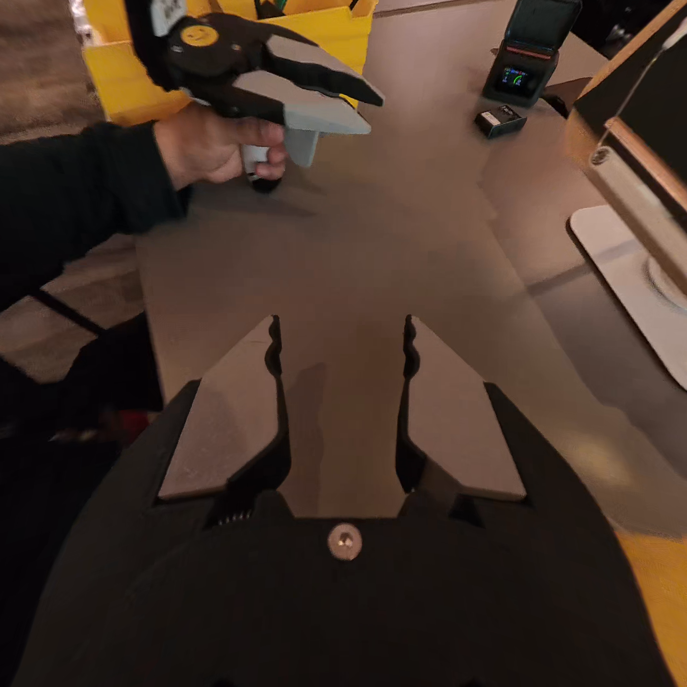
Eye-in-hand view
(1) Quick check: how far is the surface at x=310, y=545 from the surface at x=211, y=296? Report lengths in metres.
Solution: 0.265
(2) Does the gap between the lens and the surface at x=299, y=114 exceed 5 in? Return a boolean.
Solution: true
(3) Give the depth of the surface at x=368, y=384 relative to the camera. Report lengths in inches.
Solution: 9.7
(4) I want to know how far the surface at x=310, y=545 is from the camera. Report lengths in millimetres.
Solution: 49
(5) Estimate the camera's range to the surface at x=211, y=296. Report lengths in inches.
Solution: 10.7
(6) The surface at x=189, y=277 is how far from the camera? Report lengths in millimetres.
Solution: 279
